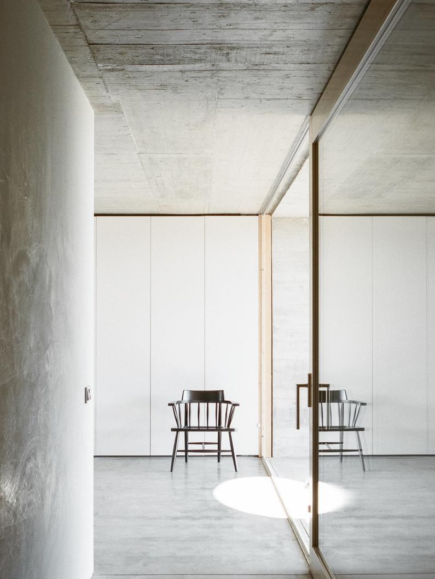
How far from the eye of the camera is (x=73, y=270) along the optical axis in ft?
9.09

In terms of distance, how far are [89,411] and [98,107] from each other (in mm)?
1773

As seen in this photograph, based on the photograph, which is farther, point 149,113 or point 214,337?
point 214,337

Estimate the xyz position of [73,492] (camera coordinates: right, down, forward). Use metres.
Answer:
(-0.69, 0.98, 2.71)

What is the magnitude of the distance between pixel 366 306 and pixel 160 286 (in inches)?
181

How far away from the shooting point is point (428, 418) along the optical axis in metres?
1.54

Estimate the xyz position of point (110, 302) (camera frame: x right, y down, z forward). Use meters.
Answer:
(-1.25, 0.15, 6.60)

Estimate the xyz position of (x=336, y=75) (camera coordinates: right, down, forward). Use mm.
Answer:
(580, -1045, 2822)

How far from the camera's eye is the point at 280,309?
6.85m

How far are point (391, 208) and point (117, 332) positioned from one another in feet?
16.5

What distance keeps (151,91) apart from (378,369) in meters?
1.99

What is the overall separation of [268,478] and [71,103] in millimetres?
3997

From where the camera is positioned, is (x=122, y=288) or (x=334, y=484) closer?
(x=334, y=484)

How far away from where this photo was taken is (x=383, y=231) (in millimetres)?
1971

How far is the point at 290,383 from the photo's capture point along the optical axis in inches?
269

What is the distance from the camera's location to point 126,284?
6615mm

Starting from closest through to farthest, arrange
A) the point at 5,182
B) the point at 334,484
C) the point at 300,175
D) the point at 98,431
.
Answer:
the point at 5,182
the point at 334,484
the point at 300,175
the point at 98,431

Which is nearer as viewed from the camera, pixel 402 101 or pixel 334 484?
pixel 402 101

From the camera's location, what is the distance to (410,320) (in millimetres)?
1723

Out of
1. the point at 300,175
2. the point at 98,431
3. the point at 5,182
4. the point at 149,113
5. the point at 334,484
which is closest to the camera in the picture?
the point at 5,182

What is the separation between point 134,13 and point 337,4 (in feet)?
2.66

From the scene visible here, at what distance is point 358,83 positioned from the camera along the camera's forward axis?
2462mm

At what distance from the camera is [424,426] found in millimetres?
1580
